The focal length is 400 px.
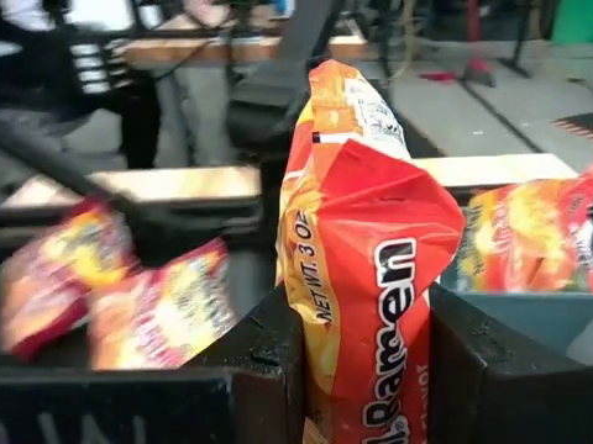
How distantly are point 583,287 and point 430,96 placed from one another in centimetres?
336.5

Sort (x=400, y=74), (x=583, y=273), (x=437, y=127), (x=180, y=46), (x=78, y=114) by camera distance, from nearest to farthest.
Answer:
(x=583, y=273), (x=180, y=46), (x=78, y=114), (x=437, y=127), (x=400, y=74)

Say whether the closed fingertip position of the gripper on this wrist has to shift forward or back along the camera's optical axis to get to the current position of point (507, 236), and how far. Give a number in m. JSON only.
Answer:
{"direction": "forward", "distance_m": 0.183}

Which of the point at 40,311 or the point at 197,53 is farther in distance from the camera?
the point at 197,53

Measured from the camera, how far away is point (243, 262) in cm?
40.8

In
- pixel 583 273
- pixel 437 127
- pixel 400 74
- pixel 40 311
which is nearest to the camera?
pixel 583 273

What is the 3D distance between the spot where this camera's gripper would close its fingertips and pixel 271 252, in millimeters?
314

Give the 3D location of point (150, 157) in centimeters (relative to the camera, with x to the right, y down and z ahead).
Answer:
(-63.2, -28.2, 180.5)

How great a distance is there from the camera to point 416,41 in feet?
13.904

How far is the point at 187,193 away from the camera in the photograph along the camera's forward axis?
0.520 m

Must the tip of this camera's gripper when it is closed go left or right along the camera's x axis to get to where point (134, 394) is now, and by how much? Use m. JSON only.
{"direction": "left", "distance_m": 0.033}

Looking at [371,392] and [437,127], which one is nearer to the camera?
[371,392]

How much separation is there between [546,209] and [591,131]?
119.18 inches

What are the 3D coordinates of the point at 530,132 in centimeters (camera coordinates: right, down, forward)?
(159.9, -61.2, 263.4)

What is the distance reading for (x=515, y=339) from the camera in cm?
6.4

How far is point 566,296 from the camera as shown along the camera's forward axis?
0.235m

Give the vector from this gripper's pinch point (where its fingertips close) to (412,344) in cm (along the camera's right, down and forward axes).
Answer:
(0.3, 0.5, -3.2)

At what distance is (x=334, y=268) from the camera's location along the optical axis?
0.070 metres

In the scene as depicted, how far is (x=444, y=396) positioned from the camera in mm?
72

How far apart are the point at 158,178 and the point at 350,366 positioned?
1.735 ft

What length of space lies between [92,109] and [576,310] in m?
1.827

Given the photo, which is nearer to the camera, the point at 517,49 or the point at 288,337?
the point at 288,337

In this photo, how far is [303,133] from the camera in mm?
87

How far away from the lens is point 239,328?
0.072 m

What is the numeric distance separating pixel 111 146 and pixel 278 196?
1.993 m

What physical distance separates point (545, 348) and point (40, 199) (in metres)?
0.576

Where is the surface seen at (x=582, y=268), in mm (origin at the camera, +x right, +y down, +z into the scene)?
(196, 32, 261)
